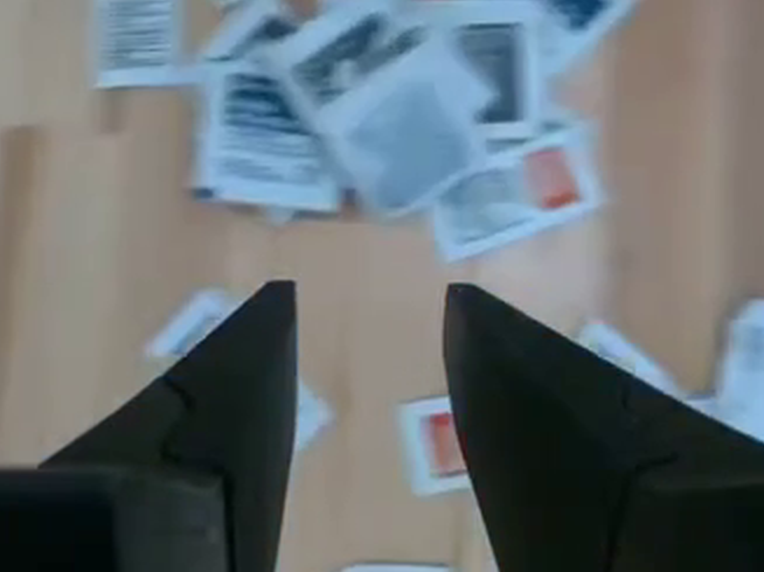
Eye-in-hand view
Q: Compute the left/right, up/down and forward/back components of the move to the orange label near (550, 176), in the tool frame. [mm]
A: Right: 79 mm, down: 39 mm, forward: 163 mm
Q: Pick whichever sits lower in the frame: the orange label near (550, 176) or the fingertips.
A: The fingertips
